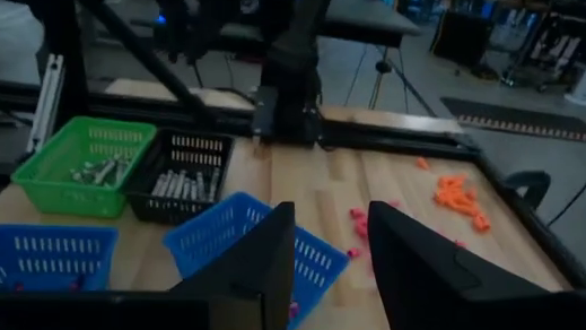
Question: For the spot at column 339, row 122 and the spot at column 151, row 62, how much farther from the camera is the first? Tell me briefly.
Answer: Something like 13.9 cm.

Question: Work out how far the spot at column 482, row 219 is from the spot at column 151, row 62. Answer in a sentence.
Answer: They're about 56.0 cm apart.

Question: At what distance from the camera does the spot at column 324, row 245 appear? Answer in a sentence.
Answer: That's 38.1 cm.

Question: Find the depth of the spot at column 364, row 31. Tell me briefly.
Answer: 98.6 cm.

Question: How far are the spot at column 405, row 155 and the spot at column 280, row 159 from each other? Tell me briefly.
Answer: Around 24.3 cm.

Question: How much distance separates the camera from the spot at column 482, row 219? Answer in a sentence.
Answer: It's about 54.1 cm away.

